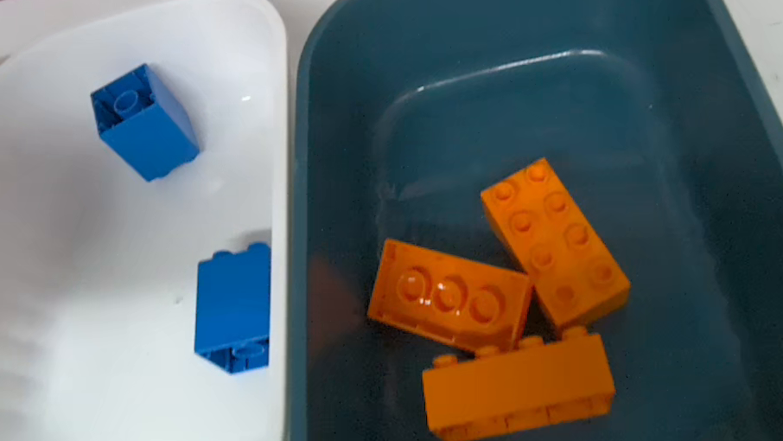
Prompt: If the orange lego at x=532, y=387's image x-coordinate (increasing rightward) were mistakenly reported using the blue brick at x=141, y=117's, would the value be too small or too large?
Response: too small

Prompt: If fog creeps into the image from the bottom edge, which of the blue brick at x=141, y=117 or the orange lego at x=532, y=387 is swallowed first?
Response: the orange lego

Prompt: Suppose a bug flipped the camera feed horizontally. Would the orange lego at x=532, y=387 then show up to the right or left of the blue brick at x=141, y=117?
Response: left

